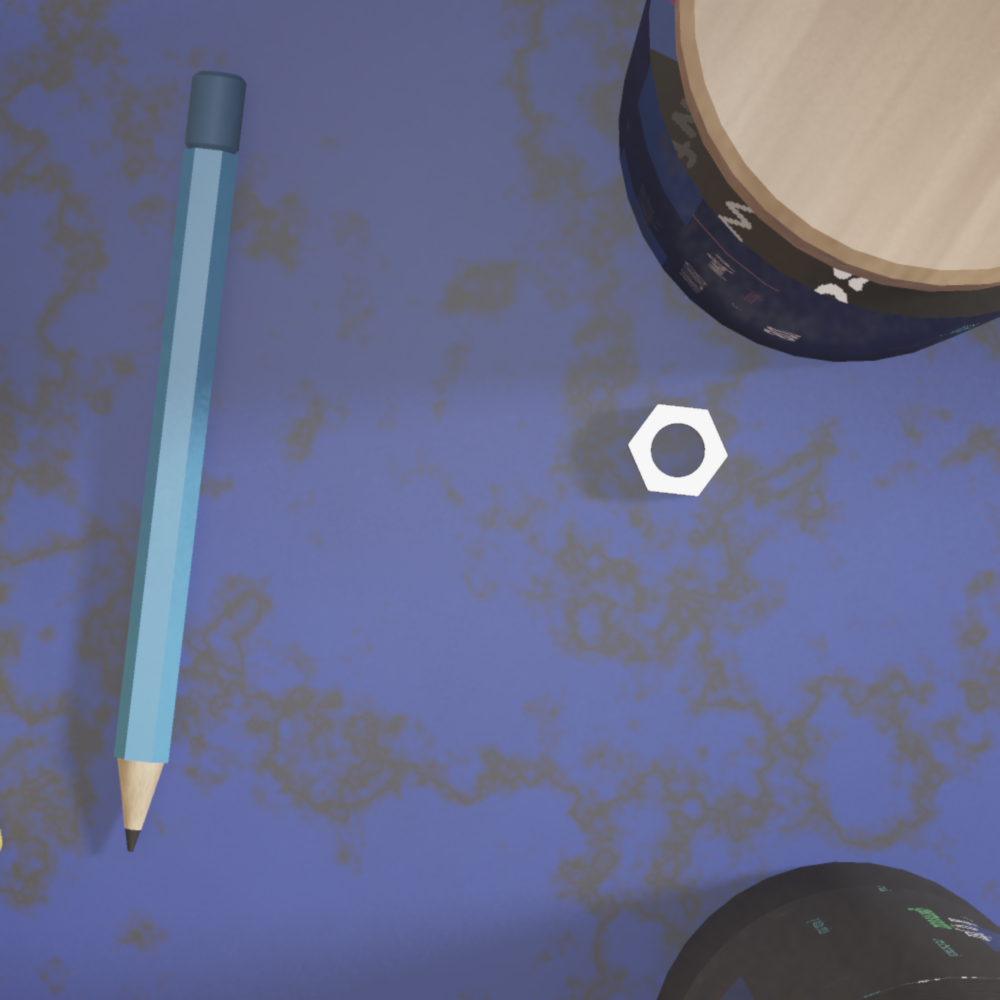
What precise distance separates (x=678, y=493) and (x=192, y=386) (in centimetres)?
9.3

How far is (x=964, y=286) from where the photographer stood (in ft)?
1.444

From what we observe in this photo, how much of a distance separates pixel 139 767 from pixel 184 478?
0.179 feet

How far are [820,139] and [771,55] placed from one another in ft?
0.046

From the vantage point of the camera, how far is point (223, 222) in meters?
0.572

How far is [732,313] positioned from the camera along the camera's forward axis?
1.786 ft

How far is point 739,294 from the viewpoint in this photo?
513 millimetres

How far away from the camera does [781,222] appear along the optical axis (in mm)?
437

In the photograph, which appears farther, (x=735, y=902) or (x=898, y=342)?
(x=735, y=902)

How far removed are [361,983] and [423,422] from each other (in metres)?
0.107

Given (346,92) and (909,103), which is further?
(346,92)

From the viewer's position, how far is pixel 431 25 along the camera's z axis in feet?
1.901

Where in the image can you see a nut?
(704, 434)

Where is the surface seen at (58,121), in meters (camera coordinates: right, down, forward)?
(-0.084, -0.072, 0.579)

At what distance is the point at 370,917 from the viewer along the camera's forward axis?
578mm

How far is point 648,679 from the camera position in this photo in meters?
0.578

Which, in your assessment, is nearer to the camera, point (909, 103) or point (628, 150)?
point (909, 103)

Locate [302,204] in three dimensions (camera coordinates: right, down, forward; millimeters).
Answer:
(-37, -56, 579)
